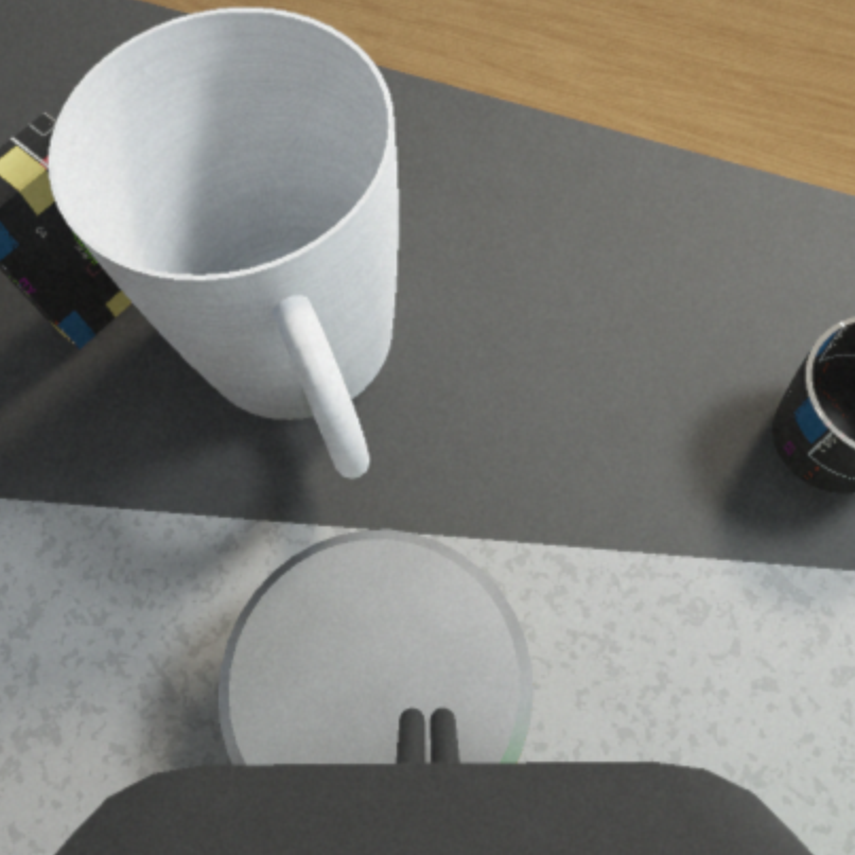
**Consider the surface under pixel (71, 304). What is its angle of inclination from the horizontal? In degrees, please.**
90

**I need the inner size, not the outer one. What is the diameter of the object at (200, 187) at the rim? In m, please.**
0.09

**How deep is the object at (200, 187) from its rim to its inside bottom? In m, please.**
0.09

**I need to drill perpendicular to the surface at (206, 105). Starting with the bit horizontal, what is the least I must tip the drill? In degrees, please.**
4

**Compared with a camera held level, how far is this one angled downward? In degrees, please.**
66

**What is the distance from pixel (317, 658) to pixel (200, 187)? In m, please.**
0.16

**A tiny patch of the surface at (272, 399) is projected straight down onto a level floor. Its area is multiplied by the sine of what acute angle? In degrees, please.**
7

